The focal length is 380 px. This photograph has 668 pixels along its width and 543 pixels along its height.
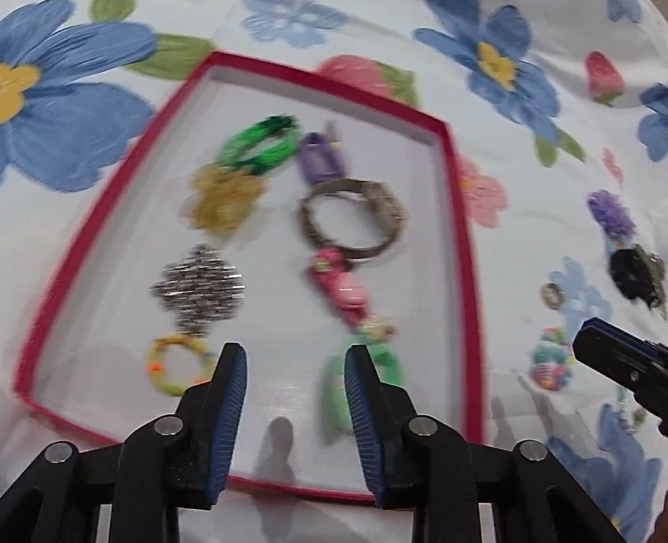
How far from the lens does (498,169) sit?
0.341 meters

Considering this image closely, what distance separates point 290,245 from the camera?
8.60 inches

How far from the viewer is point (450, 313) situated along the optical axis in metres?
0.228

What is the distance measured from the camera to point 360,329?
19.8cm

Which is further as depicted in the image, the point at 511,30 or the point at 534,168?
the point at 511,30

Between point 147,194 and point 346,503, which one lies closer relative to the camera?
point 346,503

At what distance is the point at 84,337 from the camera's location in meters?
0.147

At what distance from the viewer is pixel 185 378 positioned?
6.26 inches

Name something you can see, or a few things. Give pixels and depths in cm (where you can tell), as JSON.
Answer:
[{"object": "yellow beaded ring", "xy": [178, 362]}, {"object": "green hair tie", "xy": [337, 400]}, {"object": "watch", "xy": [352, 219], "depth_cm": 24.4}, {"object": "pastel bead bracelet", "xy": [550, 356]}, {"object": "gold ring", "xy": [553, 294]}, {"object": "green braided band", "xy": [261, 143]}]

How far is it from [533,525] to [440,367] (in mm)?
159

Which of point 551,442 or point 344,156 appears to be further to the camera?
point 344,156

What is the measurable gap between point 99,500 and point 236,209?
164mm

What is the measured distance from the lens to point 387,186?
0.896ft

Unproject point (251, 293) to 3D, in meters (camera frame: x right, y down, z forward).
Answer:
(-0.043, 0.012, 0.194)

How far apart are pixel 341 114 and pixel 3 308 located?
0.930 ft

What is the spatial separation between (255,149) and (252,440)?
0.184 meters

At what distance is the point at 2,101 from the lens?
0.173 metres

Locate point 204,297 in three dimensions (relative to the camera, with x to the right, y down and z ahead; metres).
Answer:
(-0.065, 0.014, 0.182)
